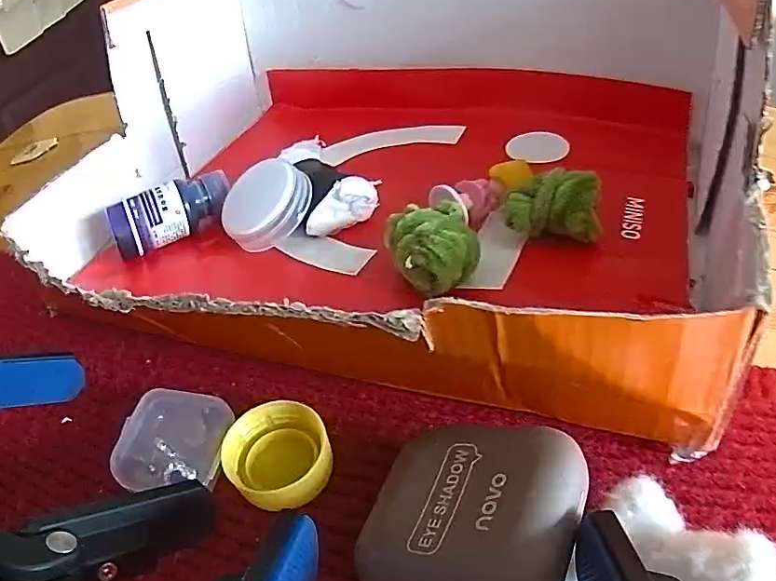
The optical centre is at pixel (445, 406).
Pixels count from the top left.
> The camera defines the axes x right, y down, z forward. What's the position of the yellow lid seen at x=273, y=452 relative to it in centimeters?
(-4.9, 2.2, 16.0)
